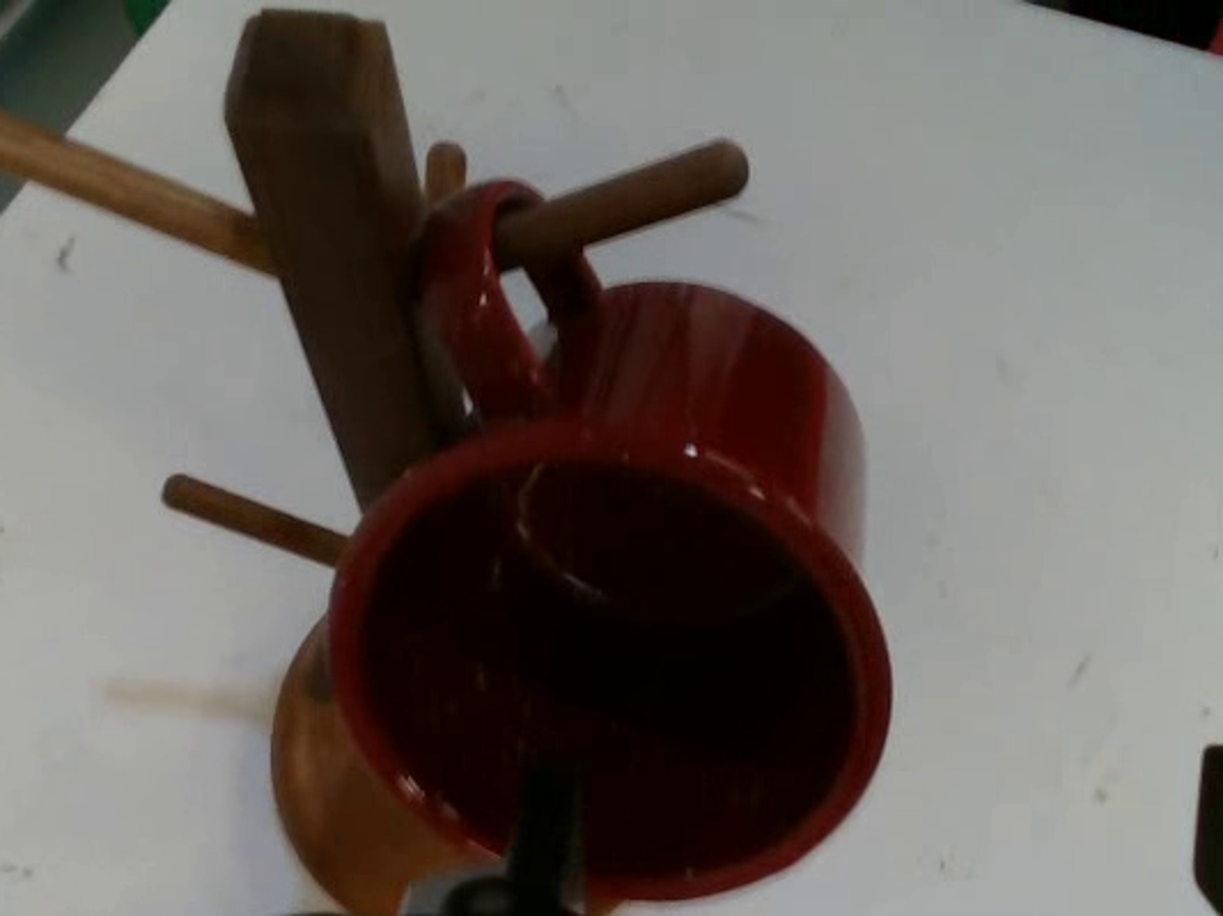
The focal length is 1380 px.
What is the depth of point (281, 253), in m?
0.237
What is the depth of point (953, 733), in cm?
49.4
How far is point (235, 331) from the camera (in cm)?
58.0
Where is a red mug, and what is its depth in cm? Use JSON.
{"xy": [616, 586], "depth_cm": 31.2}
